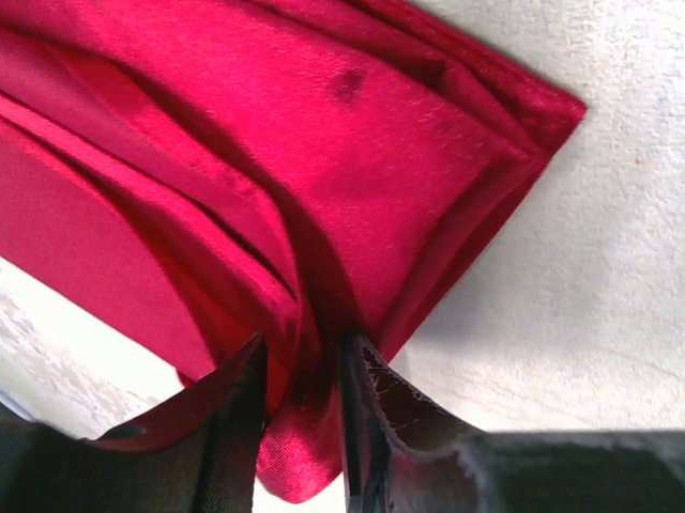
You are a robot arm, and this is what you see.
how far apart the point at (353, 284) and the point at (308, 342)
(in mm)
25 mm.
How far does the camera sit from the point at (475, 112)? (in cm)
8.7 cm.
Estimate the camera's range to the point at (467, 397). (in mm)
155 mm.
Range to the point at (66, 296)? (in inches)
7.7 in.
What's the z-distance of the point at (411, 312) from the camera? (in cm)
12.5 cm.
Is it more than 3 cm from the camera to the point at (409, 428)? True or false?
True.
